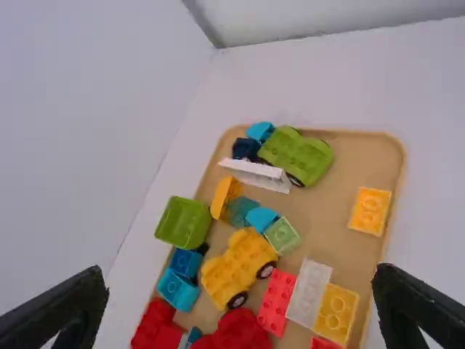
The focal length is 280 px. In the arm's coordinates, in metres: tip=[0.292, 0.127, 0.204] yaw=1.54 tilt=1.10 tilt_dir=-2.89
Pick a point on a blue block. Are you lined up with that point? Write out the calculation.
Blue block: pixel (184, 263)
Going straight down, the gripper lands at: (357, 331)
Offset right in the picture ~ -0.194 m
Offset up in the picture ~ 0.084 m
Picture right, in the arm's axes = (cos(yaw), sin(yaw)) = (cos(1.54), sin(1.54)) = (0.031, 1.000)
Picture up, in the arm's axes = (-sin(yaw), cos(yaw)) = (-1.000, 0.031)
Move = offset right * picture right + offset up * picture up = -0.194 * (0.031, 1.000) + 0.084 * (-1.000, 0.031) = (-0.090, -0.191) m
Goal = tip + move = (0.292, 0.127) + (-0.090, -0.191) = (0.202, -0.064) m
Length of the move = sqrt((-0.090)**2 + (-0.191)**2) = 0.211 m
Lined up (within 0.02 m)? 0.211 >= 0.02, so no
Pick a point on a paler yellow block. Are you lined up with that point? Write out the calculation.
Paler yellow block: pixel (333, 323)
Going straight down, the gripper lands at: (357, 331)
Offset right in the picture ~ -0.017 m
Offset up in the picture ~ 0.005 m
Picture right, in the arm's axes = (cos(yaw), sin(yaw)) = (cos(1.54), sin(1.54)) = (0.031, 1.000)
Picture up, in the arm's axes = (-sin(yaw), cos(yaw)) = (-1.000, 0.031)
Move = offset right * picture right + offset up * picture up = -0.017 * (0.031, 1.000) + 0.005 * (-1.000, 0.031) = (-0.006, -0.017) m
Goal = tip + move = (0.292, 0.127) + (-0.006, -0.017) = (0.286, 0.110) m
Length of the move = sqrt((-0.006)**2 + (-0.017)**2) = 0.018 m
Lined up (within 0.02 m)? 0.018 < 0.02, so yes
